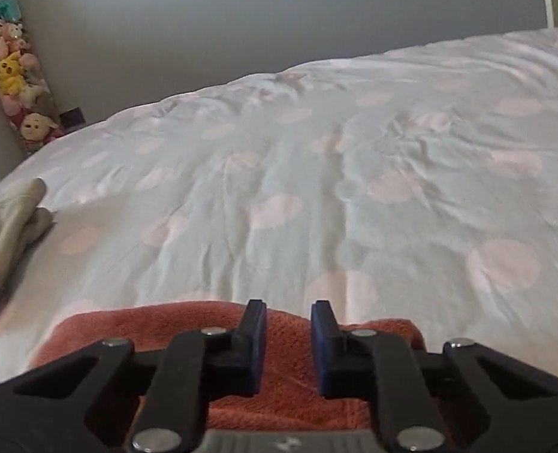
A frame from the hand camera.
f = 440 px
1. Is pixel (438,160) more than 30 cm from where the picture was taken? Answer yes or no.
yes
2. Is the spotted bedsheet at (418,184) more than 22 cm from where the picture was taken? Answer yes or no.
yes
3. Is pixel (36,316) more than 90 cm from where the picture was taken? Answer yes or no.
no
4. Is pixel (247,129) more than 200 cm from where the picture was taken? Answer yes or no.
no
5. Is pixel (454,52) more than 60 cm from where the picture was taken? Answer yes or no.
yes
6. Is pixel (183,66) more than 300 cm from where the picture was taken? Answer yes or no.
no
